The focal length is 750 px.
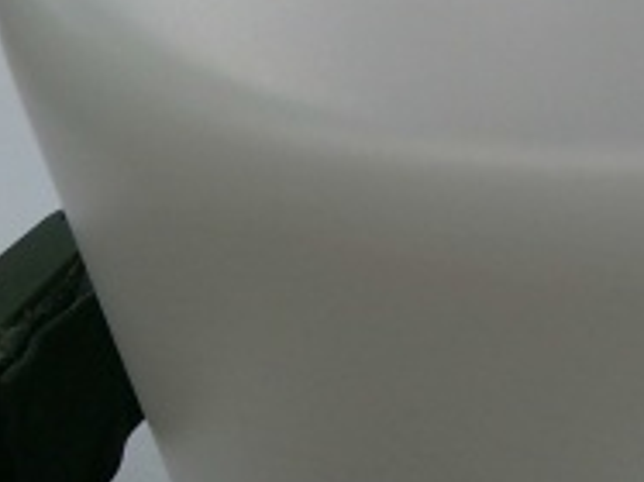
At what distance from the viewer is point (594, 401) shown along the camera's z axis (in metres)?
0.046

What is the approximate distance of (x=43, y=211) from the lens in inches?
8.71

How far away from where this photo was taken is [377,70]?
1.84 inches

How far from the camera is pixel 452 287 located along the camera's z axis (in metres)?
0.044

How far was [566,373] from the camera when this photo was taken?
4.5cm

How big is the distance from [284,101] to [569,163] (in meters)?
0.018

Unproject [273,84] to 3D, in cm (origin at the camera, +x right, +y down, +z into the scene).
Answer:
(-0.3, -1.0, 4.6)

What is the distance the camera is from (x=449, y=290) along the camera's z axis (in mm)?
44

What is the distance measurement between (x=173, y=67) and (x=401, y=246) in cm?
1.8

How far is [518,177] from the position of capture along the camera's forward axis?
4.3 centimetres

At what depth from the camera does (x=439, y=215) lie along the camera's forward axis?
43mm

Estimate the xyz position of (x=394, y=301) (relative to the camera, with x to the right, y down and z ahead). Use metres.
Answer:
(0.004, 0.004, 0.045)

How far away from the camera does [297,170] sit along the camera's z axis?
0.147ft

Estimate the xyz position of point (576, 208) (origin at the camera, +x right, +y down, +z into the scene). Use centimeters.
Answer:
(1.5, -0.2, 4.2)
